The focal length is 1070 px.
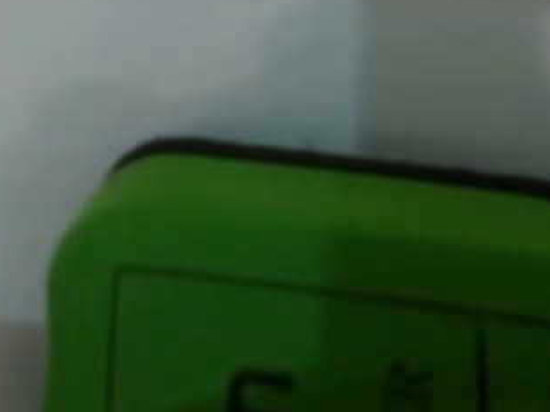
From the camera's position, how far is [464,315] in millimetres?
114

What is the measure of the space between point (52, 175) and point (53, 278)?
0.03 m

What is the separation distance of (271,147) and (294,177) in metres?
0.01

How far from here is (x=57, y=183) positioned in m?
0.14

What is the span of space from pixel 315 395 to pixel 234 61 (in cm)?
4.2

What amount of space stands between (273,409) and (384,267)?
0.069 feet

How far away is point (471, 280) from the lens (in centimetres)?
11.3

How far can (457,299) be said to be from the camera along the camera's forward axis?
11.4cm

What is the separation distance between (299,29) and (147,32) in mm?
19

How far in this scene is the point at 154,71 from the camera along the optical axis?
134mm

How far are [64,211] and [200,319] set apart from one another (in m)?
0.04

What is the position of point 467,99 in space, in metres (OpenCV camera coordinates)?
(0.024, -0.013, 0.133)

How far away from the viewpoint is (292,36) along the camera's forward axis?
0.433 feet

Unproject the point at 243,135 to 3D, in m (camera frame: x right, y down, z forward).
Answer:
(-0.004, -0.009, 0.136)

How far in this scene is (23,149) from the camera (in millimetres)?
140

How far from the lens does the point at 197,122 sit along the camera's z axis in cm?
13.6

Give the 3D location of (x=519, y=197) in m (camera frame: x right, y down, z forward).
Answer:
(0.028, -0.001, 0.125)

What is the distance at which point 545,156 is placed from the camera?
0.438ft
